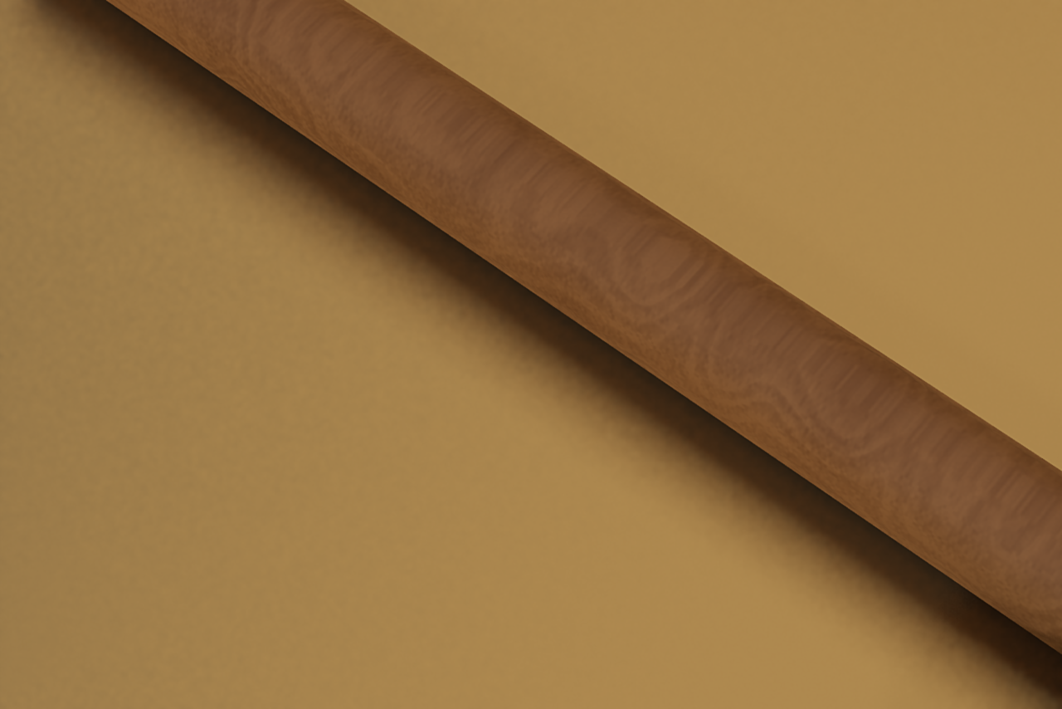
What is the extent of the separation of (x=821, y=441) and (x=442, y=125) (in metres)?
0.09

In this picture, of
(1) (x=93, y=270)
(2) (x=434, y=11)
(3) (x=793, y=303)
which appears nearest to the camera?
(3) (x=793, y=303)

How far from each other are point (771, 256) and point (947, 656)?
0.274 ft

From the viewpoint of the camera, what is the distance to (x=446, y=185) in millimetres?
439

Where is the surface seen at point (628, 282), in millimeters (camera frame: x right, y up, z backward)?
(17, 12, -425)

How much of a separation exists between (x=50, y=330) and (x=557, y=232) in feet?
0.31

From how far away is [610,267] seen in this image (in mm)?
426

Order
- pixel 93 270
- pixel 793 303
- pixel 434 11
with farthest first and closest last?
pixel 434 11
pixel 93 270
pixel 793 303

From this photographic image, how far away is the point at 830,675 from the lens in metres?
0.41

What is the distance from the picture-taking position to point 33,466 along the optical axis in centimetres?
43.3

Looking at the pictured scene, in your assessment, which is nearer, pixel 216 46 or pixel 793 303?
pixel 793 303

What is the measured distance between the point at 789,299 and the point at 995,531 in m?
0.05

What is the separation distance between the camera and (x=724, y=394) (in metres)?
0.42

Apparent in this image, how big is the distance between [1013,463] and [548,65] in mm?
128

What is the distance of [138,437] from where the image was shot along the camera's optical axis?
43.6cm

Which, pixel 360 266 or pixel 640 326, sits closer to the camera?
pixel 640 326

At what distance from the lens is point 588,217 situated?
429 millimetres

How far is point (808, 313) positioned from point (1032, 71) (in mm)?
88

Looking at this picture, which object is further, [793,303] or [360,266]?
[360,266]

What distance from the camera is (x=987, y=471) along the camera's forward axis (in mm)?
403

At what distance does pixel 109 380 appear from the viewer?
44.2cm

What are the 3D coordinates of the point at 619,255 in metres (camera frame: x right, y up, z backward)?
(0.015, 0.017, -0.426)

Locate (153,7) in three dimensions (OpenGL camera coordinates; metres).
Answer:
(-0.071, 0.065, -0.464)
